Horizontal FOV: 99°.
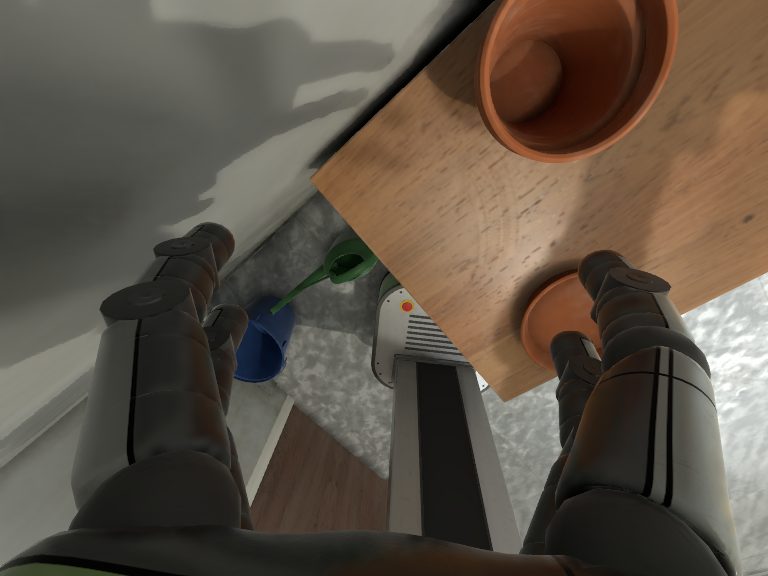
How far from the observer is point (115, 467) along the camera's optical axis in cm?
4.2

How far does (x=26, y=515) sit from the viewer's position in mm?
769

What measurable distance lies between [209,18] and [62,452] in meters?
1.254

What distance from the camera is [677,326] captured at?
0.077 m

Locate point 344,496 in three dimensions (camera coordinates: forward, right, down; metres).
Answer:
(1.566, -0.188, 0.995)

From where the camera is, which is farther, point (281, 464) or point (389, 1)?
point (281, 464)

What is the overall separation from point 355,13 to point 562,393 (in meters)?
0.162

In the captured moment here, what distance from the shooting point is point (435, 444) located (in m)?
0.856

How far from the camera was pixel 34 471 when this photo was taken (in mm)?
819

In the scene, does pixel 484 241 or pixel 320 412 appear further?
pixel 320 412

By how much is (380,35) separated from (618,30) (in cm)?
18.9

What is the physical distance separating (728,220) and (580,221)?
0.513ft

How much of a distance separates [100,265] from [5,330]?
0.128ft

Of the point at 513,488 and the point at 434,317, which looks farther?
the point at 513,488

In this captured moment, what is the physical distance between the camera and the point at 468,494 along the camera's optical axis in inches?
29.33

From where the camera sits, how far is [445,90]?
0.325 m

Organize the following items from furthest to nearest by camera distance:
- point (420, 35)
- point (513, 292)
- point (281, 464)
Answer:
1. point (281, 464)
2. point (513, 292)
3. point (420, 35)

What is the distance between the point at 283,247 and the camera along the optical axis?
1.290m

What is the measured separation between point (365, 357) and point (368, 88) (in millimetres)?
1319

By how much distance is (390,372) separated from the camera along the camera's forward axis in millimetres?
1208

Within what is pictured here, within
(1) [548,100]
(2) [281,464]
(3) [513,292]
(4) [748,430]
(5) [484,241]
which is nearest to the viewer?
(1) [548,100]

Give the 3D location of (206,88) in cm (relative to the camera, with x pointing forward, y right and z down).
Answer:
(9.3, -5.1, -5.7)

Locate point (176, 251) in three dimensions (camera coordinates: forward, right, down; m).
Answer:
(0.100, -0.063, -0.011)
